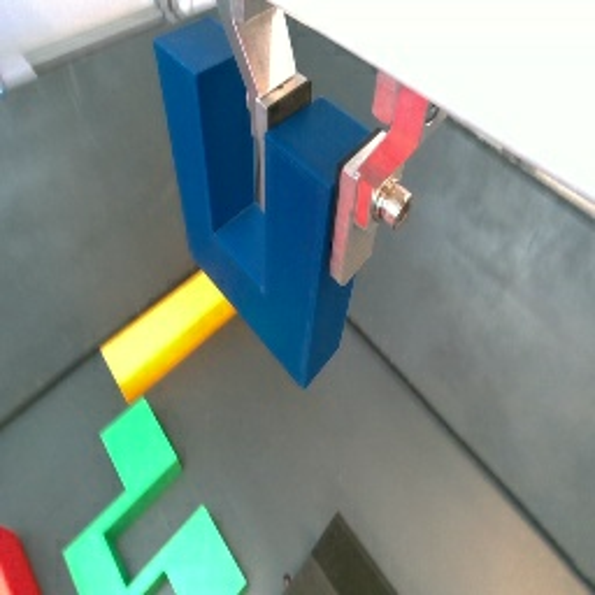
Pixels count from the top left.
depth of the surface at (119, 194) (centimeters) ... 40
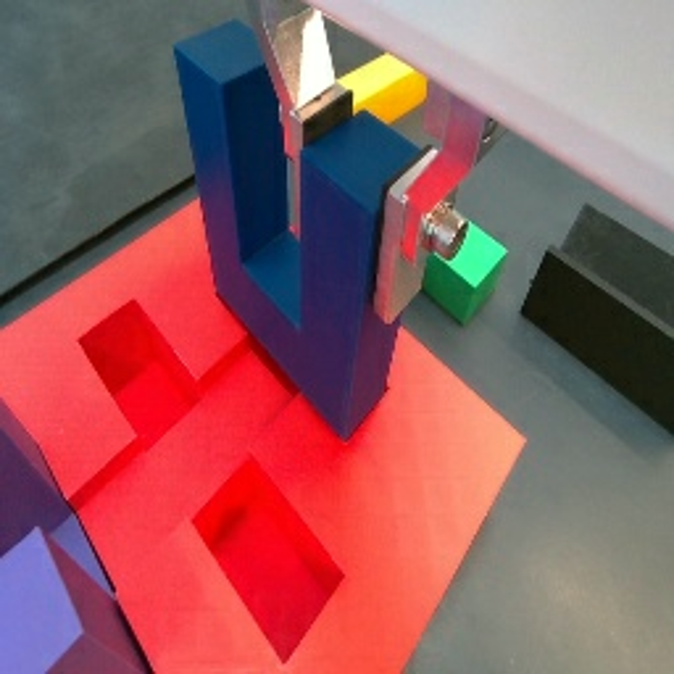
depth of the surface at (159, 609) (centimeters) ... 16
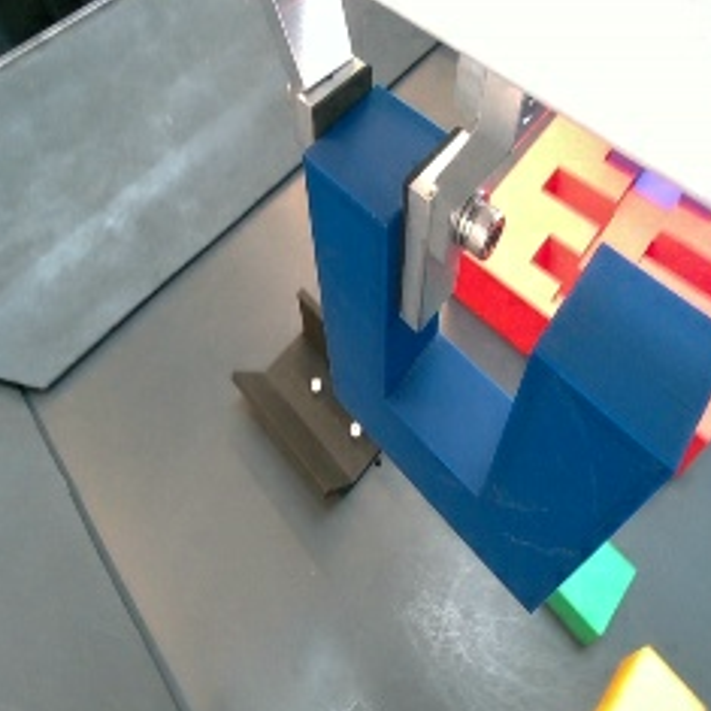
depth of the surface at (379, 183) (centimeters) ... 12
